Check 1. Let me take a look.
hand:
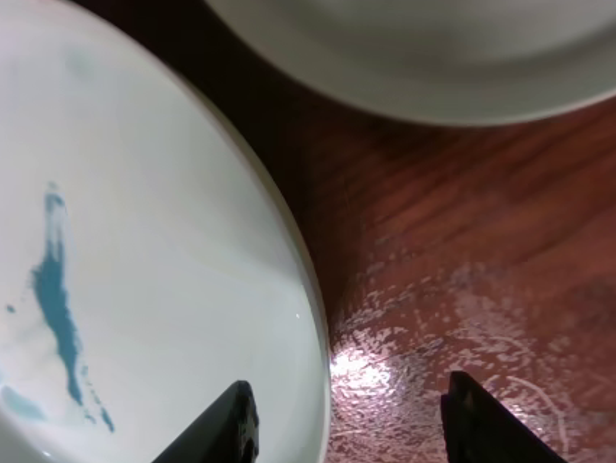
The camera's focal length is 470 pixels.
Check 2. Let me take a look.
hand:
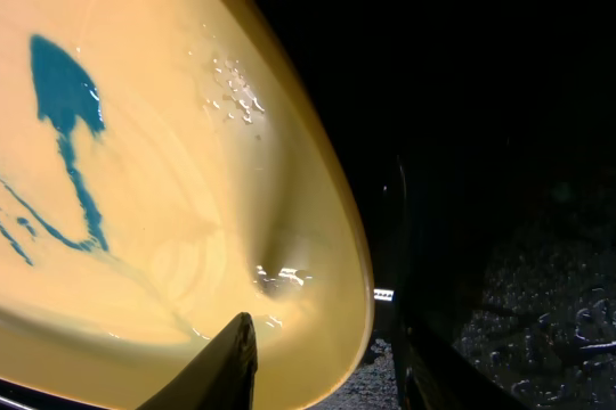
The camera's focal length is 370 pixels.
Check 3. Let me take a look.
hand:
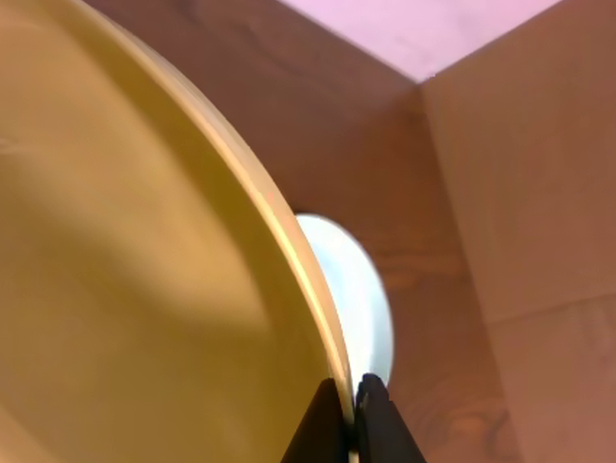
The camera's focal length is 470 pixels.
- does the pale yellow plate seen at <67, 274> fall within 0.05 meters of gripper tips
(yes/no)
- No
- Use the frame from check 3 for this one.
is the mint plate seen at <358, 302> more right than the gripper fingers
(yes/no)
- Yes
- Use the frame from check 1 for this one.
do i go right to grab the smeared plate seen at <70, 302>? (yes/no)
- No
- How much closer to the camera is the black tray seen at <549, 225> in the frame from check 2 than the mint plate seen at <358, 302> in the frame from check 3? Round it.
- 0.39 meters
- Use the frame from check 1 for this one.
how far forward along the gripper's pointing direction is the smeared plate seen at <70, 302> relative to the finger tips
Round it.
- 0.07 meters
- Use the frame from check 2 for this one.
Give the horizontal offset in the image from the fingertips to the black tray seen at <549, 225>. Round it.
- 0.05 meters to the right
